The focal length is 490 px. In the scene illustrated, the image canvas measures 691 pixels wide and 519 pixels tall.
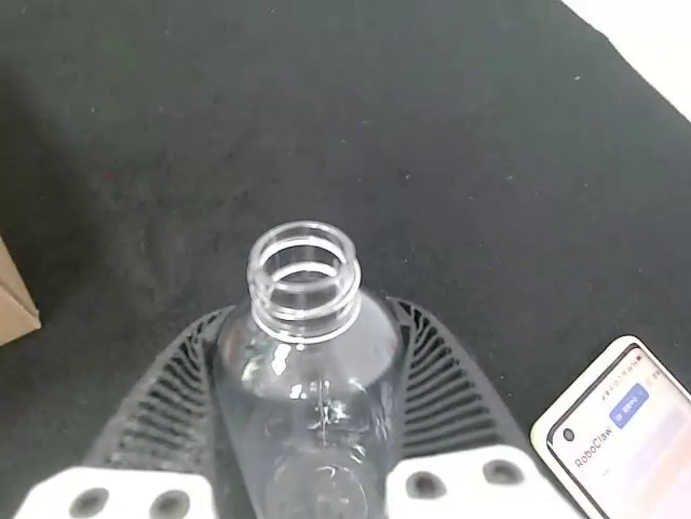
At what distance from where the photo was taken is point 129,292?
0.657 feet

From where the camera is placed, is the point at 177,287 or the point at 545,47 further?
the point at 545,47

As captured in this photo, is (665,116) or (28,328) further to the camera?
(665,116)

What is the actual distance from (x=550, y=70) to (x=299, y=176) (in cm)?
18.2

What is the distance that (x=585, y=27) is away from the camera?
334 millimetres

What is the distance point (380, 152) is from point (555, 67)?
142 millimetres

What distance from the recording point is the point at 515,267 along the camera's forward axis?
240 mm

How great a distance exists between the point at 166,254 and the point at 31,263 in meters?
0.052

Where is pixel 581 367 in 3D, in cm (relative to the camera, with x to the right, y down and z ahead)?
(11.0, 5.1, 22.4)

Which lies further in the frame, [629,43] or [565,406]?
[629,43]

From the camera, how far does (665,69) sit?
33.4cm

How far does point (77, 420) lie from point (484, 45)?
0.963ft

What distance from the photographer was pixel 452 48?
301 millimetres

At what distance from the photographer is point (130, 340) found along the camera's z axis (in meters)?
0.192

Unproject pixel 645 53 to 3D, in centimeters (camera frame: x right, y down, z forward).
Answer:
(20.9, -13.7, 33.6)

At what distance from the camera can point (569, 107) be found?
0.972ft

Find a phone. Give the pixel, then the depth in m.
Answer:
[609, 423], 0.214 m

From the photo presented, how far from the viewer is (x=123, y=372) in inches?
7.34

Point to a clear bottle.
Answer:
(308,357)
